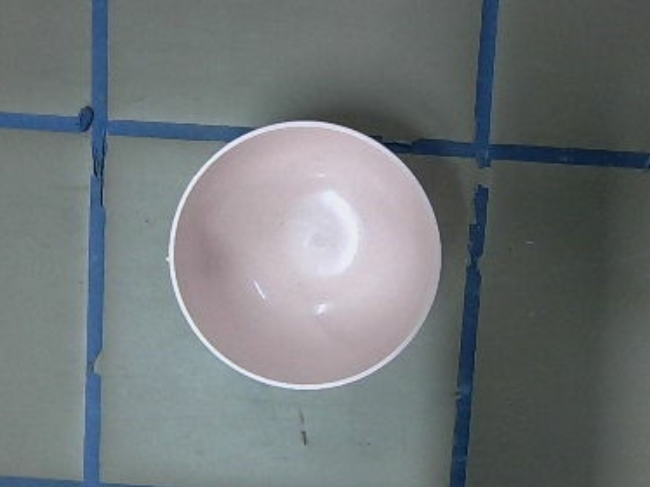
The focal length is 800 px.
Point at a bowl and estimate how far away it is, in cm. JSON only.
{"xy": [303, 258], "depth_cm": 50.5}
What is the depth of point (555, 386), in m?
0.52
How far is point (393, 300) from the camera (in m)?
0.49
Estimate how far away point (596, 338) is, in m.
0.52
